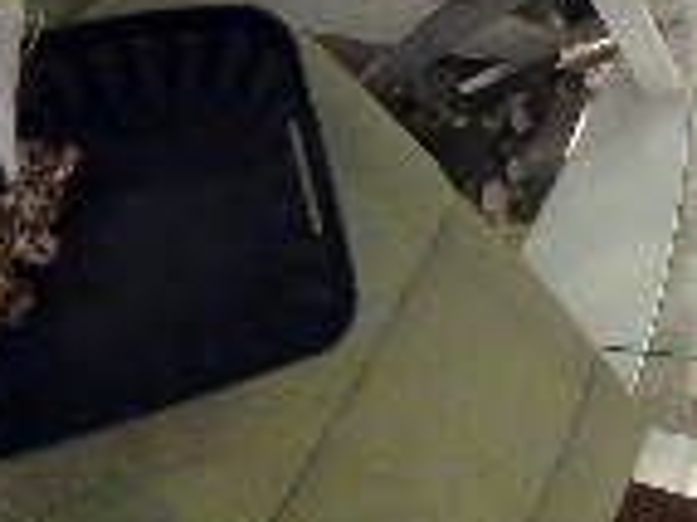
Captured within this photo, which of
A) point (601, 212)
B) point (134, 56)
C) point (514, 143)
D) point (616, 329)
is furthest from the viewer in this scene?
point (514, 143)

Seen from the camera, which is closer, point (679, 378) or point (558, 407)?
point (558, 407)

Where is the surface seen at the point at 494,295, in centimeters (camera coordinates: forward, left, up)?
(60.0, -25.4, -5.9)

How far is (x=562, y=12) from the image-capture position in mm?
4872

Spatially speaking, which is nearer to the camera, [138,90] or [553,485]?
[138,90]

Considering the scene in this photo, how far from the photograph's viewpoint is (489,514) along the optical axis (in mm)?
570

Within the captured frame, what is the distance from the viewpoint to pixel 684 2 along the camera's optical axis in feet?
10.993

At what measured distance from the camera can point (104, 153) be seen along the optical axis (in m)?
0.346

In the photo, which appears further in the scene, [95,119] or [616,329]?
[616,329]

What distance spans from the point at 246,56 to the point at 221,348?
305 mm

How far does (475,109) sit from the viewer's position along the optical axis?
644.2 centimetres

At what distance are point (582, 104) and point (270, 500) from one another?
701.5 cm

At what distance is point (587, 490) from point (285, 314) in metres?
0.938

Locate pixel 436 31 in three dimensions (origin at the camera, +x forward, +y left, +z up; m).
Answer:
(4.583, -1.157, 3.291)

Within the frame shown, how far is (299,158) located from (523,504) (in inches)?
30.90

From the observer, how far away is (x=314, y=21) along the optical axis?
4507 mm

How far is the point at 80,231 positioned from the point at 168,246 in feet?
0.315

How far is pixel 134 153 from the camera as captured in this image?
361mm

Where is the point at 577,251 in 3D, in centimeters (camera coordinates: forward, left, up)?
(300.9, -214.6, 10.9)

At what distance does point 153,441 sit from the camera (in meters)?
0.356

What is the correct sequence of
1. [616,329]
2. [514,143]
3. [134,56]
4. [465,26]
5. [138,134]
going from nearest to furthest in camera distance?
[134,56] → [138,134] → [616,329] → [465,26] → [514,143]

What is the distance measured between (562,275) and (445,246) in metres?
3.030

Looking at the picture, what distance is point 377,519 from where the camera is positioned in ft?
1.551
